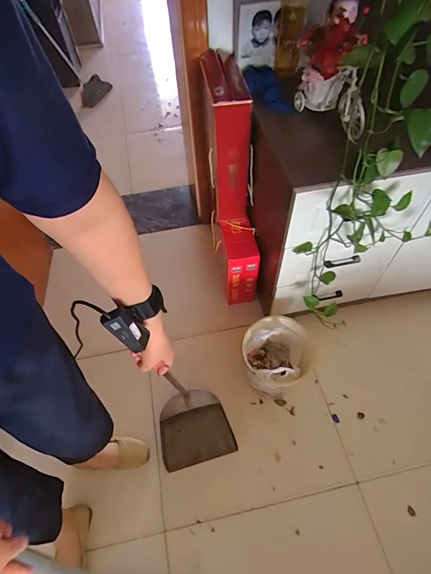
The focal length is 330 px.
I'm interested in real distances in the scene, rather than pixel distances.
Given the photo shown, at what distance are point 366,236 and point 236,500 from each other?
0.862 m

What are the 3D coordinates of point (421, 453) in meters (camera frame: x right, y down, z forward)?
(0.658, 0.532, 1.059)

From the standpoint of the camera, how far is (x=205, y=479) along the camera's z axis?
3.396ft

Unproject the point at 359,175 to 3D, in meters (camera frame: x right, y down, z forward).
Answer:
(0.327, -0.253, 0.755)

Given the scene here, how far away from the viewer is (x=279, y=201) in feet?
3.272

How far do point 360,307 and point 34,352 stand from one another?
1.221m

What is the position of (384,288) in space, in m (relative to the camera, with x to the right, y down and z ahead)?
(0.641, 0.004, 1.263)

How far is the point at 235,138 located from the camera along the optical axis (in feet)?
3.154

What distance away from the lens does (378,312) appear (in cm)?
133.8

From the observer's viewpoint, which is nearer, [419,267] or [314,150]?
[314,150]

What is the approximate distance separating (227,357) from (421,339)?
746mm

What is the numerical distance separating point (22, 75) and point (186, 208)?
143.0cm

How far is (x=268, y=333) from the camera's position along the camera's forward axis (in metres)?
0.975

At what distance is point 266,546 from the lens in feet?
3.131

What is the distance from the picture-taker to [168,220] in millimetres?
1529

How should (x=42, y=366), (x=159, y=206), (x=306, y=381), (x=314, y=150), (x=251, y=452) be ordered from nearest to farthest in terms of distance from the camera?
(x=42, y=366) < (x=314, y=150) < (x=251, y=452) < (x=306, y=381) < (x=159, y=206)

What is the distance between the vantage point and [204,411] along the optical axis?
1141 mm

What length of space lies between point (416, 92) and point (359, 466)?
1.018 meters

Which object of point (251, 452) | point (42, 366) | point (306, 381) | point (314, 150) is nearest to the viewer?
point (42, 366)

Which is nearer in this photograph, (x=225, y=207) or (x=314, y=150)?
(x=314, y=150)

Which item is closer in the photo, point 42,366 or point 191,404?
point 42,366

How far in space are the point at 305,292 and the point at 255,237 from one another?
26.3 centimetres

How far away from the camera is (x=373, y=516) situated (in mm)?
978
